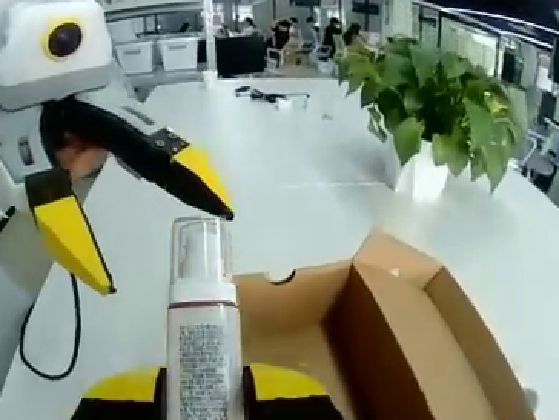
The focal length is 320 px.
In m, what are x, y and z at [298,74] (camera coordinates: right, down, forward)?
(0.397, -2.203, 5.018)

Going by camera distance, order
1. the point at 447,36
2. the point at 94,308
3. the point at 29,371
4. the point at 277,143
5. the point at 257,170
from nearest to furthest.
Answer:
the point at 29,371 → the point at 94,308 → the point at 257,170 → the point at 277,143 → the point at 447,36

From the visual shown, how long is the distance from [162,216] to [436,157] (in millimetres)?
465

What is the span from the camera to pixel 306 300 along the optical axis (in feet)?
1.038

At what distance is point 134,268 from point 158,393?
358mm

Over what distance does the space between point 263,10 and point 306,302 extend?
6606mm

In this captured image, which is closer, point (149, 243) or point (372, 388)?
point (372, 388)

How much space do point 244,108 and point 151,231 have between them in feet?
2.367

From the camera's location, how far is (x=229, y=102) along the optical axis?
1152 millimetres

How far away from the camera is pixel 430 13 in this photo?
5.155 m

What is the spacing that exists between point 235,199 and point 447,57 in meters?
0.450

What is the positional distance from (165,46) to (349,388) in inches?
91.65

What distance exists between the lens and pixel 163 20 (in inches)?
152.67

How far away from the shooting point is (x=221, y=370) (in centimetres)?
10.3

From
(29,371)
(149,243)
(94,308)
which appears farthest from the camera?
(149,243)

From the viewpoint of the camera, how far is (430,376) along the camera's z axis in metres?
0.221

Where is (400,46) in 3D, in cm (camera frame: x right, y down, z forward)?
(22.1, -27.4, 48.2)

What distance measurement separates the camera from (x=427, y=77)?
442mm

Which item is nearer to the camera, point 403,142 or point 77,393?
point 77,393

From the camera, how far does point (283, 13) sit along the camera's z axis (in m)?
5.635

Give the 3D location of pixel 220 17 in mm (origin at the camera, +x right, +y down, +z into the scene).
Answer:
(-941, -3749, 5450)

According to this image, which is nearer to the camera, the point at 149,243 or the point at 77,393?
the point at 77,393

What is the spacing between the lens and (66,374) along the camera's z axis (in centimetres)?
25.2
